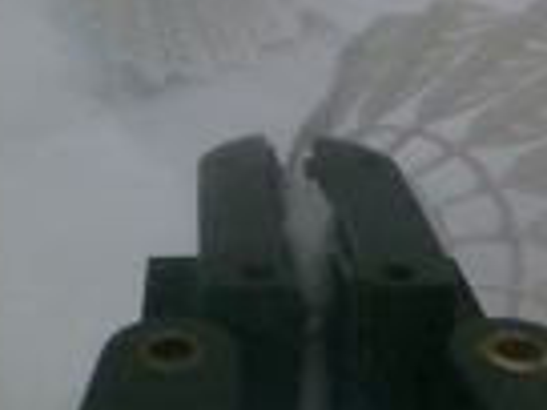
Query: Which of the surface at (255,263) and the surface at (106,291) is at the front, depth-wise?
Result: the surface at (255,263)
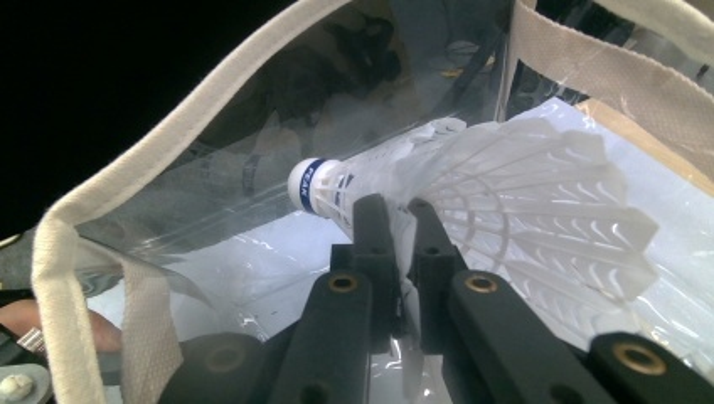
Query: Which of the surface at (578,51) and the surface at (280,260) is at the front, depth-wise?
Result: the surface at (578,51)
